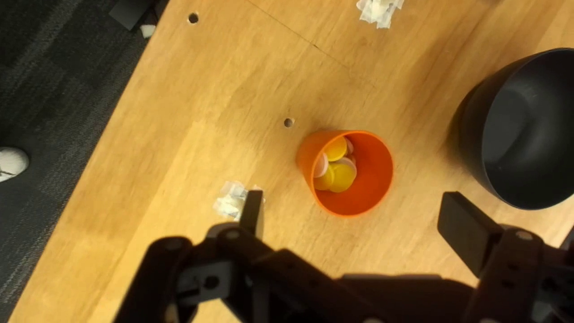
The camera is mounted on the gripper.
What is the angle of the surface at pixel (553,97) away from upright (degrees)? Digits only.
40
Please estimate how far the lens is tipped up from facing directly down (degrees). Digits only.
19
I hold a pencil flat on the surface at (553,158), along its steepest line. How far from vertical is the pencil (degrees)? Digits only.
28
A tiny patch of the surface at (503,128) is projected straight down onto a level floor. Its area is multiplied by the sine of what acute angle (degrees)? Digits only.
86
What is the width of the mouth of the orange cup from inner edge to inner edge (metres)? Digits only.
0.072
